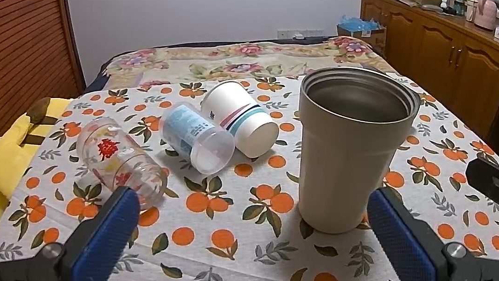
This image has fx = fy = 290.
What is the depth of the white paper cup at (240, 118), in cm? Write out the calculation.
Actual size: about 10.1 cm
Edge pixels: (212, 88), (269, 149)
Size in pixels = sqrt((269 - 212)^2 + (149 - 88)^2) = 83 px
Distance = focal length * actual size / size in pixels = 290 * 10.1 / 83 = 35.3 cm
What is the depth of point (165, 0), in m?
2.022
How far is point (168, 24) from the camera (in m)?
2.129
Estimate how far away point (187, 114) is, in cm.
31.6
